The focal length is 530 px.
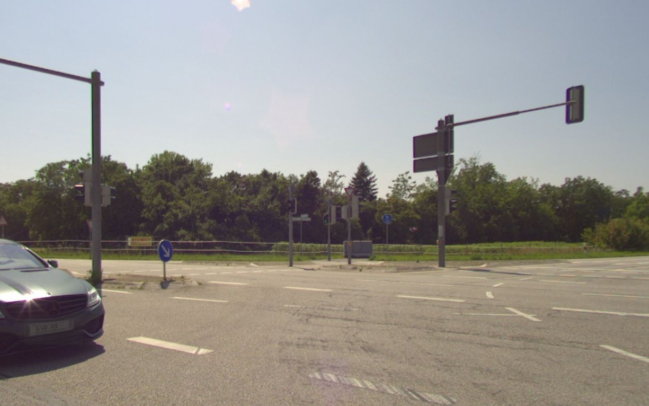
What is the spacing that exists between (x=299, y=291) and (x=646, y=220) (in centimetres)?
5882

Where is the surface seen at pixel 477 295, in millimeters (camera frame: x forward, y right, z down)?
(11878, 3229, 1947)

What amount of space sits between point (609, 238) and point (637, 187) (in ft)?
47.1

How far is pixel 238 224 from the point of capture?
240 ft

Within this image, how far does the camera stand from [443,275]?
18148mm

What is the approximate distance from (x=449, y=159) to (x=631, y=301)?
44.6 ft

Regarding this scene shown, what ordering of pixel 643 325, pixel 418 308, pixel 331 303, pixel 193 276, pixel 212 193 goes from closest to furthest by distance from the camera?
pixel 643 325
pixel 418 308
pixel 331 303
pixel 193 276
pixel 212 193

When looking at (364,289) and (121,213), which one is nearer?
(364,289)

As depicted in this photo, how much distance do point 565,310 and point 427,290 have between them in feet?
12.5

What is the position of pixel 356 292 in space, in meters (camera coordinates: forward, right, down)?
(12.34, 0.70, 2.01)

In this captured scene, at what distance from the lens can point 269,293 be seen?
11938mm

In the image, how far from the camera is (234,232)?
2828 inches

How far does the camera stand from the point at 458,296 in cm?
1185

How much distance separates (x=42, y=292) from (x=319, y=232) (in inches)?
2772

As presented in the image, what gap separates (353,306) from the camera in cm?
1020

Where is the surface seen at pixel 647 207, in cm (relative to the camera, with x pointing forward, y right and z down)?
(6443, 3519, 65)

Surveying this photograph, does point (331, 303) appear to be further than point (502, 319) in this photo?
Yes

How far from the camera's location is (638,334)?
7.62 m

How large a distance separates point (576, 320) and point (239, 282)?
28.1 ft

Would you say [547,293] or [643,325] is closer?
[643,325]

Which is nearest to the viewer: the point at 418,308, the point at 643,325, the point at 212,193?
the point at 643,325

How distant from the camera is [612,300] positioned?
11366 millimetres

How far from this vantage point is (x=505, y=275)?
18.8m
